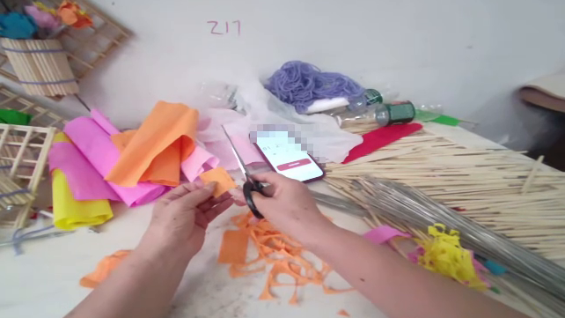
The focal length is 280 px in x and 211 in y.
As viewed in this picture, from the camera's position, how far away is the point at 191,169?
0.420 meters

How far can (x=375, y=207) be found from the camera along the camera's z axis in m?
0.390

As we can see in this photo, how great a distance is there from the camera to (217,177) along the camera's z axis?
1.075 ft

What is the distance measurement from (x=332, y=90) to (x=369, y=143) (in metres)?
0.171

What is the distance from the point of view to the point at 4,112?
421 mm

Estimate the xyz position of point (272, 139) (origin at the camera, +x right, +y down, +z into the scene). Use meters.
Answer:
(-0.019, -0.048, 0.508)

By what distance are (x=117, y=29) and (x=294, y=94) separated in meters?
0.352

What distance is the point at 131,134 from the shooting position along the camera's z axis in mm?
451

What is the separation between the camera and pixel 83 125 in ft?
1.556

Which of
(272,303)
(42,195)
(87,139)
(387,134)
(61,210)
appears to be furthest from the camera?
(387,134)

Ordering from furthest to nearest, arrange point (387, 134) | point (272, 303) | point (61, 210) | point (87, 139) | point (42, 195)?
point (387, 134)
point (87, 139)
point (42, 195)
point (61, 210)
point (272, 303)

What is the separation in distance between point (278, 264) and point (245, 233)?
67 millimetres

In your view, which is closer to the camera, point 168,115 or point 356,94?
point 168,115

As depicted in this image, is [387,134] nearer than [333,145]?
No

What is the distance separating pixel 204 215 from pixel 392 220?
0.798ft

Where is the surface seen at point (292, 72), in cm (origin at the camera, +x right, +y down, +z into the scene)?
(1.8, -23.2, 56.4)

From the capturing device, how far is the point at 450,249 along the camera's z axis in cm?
29.3

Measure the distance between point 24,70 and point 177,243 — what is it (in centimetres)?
45.8

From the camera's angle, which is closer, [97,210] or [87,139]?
[97,210]

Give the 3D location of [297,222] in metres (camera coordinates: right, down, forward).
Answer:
(0.013, 0.078, 0.255)

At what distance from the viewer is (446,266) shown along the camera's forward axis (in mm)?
279

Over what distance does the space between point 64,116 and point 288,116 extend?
0.451m

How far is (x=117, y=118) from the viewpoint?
57.6cm
